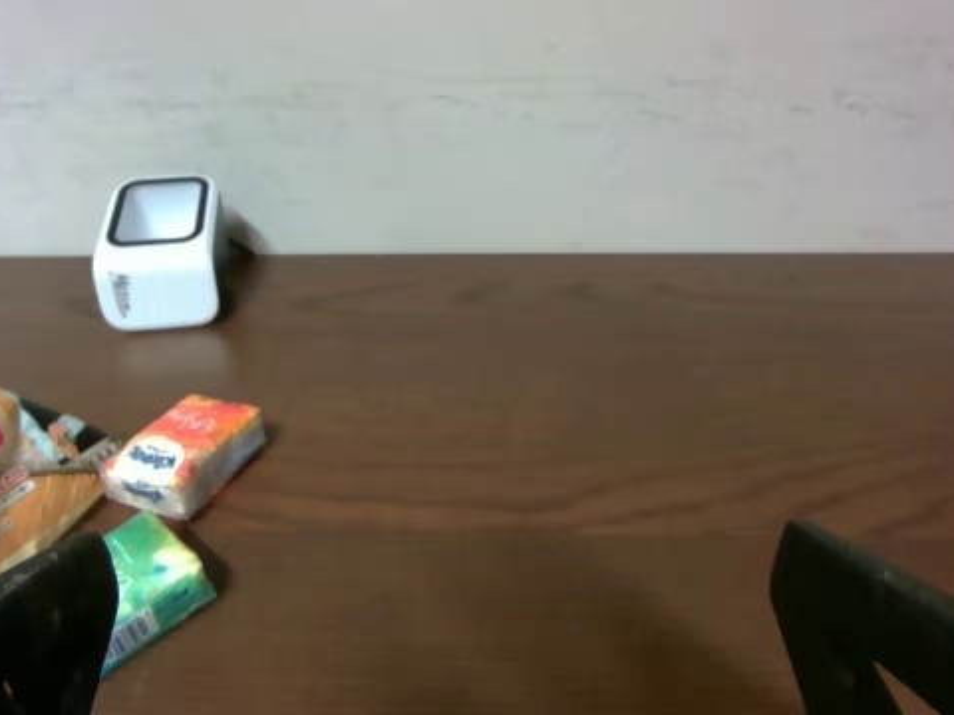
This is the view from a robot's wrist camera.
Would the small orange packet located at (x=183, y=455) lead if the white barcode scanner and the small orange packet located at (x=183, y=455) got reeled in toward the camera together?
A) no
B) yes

B

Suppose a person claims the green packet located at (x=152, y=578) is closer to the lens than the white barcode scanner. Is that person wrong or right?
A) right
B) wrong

A

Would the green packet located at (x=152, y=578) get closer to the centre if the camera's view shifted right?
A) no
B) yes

A

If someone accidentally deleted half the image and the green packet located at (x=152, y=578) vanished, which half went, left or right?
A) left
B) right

A

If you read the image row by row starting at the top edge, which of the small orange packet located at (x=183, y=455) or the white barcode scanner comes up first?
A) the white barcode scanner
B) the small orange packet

A

